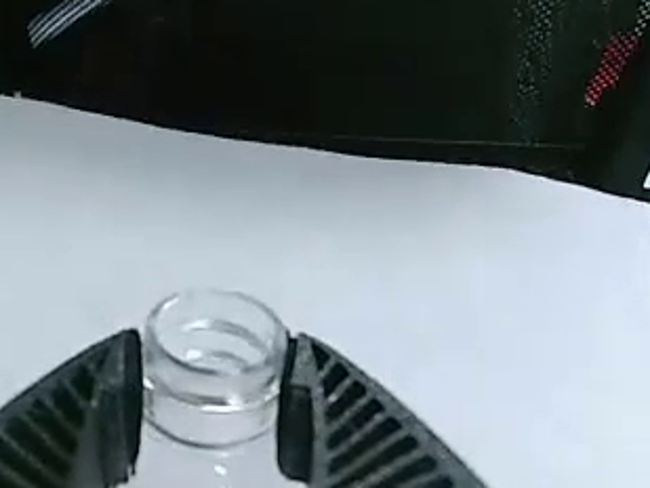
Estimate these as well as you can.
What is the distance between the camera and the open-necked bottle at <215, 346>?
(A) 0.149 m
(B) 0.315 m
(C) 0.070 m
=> (A)
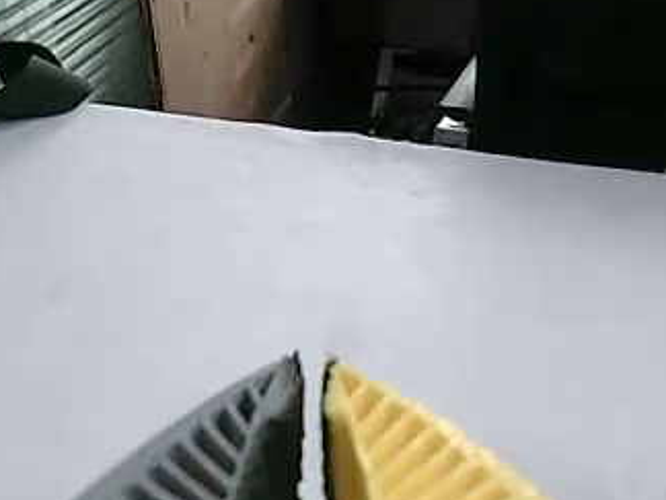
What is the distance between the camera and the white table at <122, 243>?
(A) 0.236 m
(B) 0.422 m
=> (B)
